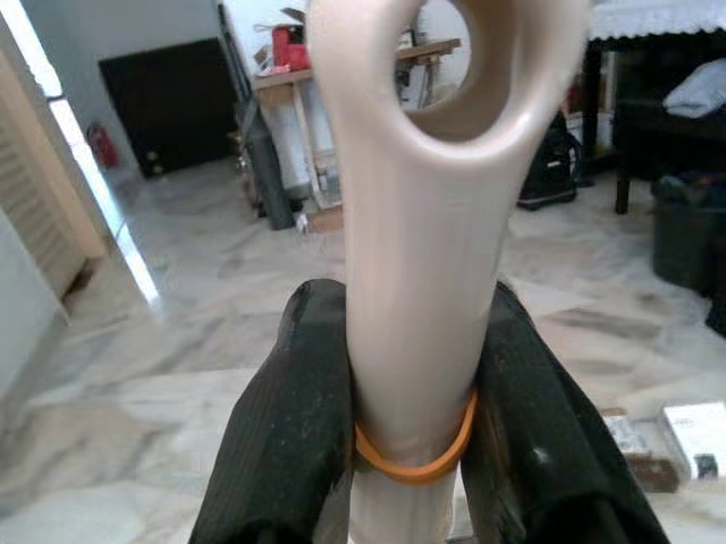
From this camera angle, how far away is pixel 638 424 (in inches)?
37.84

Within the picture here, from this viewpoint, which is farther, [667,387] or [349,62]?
[667,387]

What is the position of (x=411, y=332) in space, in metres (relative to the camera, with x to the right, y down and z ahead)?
(0.006, 0.008, 0.060)

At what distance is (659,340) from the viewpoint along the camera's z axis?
1.156 metres

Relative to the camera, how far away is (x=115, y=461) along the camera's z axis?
3.616ft

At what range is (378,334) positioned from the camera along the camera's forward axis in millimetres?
62

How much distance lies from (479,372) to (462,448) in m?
0.013

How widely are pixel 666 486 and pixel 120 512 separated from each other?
1.080 meters

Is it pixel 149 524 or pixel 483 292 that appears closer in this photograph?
pixel 483 292

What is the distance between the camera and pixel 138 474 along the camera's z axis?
1.054 meters

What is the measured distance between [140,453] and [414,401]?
1.256 metres

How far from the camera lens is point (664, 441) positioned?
92.7cm

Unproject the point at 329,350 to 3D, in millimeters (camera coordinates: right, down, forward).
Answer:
(-5, 12, 68)

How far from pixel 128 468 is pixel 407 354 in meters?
1.242

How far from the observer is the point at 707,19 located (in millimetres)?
1397

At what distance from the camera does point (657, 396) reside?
3.324 feet

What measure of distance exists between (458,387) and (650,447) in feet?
3.510

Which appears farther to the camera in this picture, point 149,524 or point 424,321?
point 149,524

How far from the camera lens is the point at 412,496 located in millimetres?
79

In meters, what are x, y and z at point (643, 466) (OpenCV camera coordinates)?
(0.519, 0.368, 0.859)

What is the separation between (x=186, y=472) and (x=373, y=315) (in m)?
1.151
